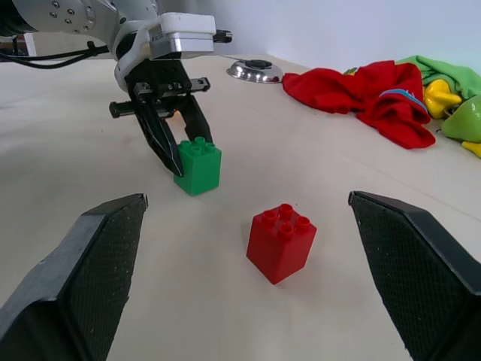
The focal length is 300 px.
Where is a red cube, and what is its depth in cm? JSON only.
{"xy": [282, 235], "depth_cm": 18.2}
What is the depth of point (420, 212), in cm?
7.5
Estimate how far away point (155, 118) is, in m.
0.263
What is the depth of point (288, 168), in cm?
33.5
